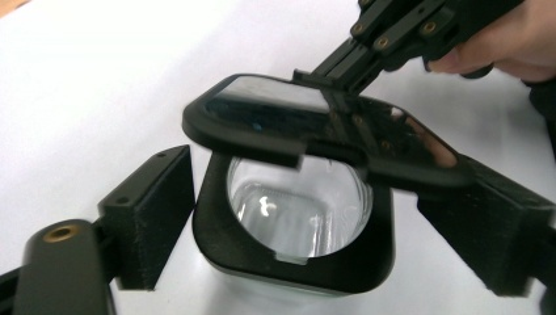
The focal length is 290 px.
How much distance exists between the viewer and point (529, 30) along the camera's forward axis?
15.3cm

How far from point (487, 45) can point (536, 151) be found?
17.3cm

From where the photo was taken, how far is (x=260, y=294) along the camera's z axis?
0.162 meters

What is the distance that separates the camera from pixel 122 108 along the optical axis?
21.6 cm

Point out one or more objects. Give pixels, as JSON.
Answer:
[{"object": "clear container", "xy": [298, 210]}]

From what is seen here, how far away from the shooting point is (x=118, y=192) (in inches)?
2.76

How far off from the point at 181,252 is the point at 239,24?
0.760 ft

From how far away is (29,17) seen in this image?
0.832ft

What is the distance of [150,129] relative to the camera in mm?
210

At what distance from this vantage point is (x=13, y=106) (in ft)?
0.667

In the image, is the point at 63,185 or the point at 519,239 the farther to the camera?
the point at 63,185

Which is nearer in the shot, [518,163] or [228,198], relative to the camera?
[228,198]

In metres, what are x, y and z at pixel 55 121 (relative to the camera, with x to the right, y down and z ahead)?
(-0.159, -0.026, 0.202)

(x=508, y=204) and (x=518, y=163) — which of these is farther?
(x=518, y=163)

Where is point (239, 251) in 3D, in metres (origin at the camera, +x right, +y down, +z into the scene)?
(-0.013, 0.031, 0.095)

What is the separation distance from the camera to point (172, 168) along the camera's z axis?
0.273 ft

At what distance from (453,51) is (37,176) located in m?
0.262

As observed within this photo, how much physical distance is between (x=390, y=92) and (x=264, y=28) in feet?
0.471
